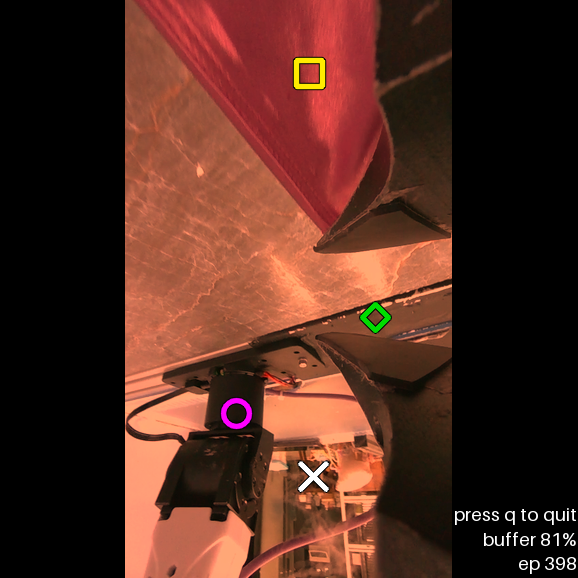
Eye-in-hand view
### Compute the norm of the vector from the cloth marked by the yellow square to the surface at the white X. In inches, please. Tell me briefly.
193.8 inches

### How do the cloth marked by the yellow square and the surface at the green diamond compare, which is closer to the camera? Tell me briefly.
It looks like the cloth marked by the yellow square is nearer.

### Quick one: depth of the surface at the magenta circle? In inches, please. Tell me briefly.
It's about 11.7 inches away.

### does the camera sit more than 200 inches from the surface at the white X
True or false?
false

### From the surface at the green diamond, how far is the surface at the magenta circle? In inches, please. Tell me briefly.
Approximately 6.6 inches.

